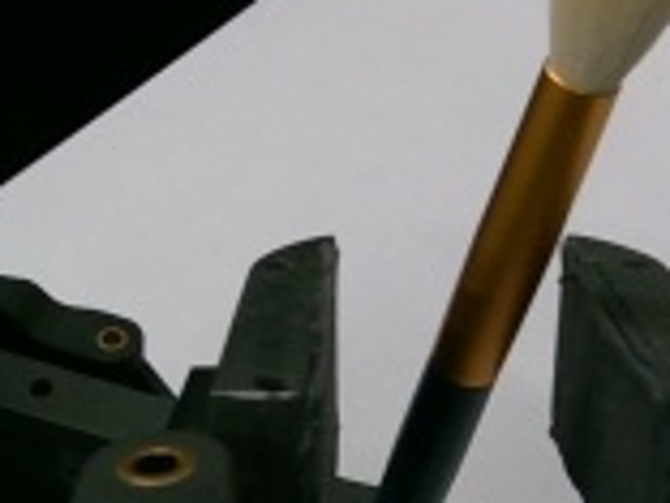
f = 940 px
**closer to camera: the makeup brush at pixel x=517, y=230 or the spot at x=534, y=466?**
makeup brush at pixel x=517, y=230

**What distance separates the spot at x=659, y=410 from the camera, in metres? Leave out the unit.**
0.073

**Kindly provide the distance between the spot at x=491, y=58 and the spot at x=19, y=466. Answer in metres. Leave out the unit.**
0.333

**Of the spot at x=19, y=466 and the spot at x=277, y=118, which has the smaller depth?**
spot at x=19, y=466

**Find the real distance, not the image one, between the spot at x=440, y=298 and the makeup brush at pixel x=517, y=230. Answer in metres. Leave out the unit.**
0.237

